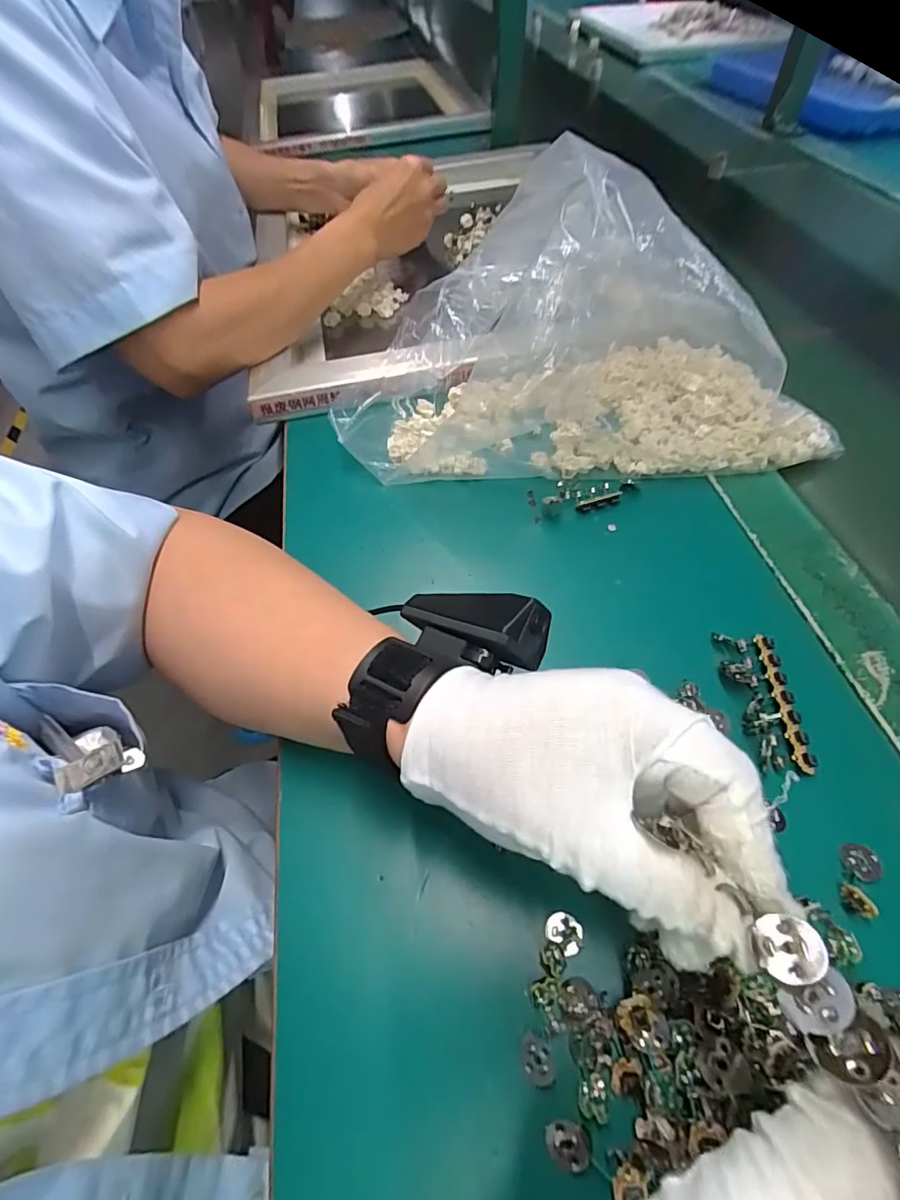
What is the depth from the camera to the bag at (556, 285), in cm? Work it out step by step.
Edges: (334, 431), (836, 431)
Real size across the view ≈ 35.2 cm
Apparent size = 836 − 334 = 502 px
Focal length ≈ 520 px
Distance = focal length × real size ÷ apparent size = 520 × 35.2 ÷ 502 = 36.5 cm
